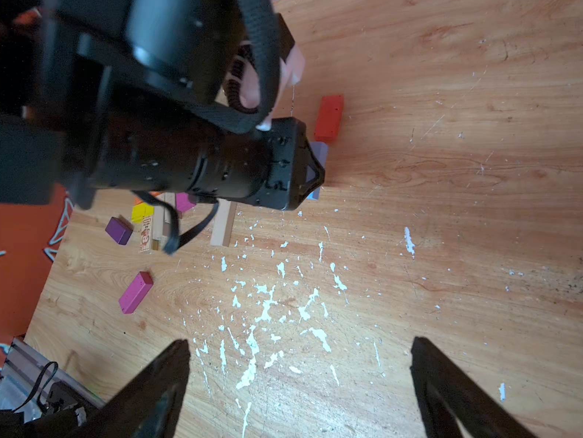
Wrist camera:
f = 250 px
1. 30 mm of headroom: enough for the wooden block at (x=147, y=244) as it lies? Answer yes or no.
Yes
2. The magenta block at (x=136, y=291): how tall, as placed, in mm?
15
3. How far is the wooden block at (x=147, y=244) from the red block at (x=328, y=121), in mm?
358
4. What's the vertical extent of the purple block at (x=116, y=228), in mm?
15
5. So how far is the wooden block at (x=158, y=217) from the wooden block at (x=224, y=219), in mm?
147
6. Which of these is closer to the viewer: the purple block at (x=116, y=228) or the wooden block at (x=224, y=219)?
wooden block
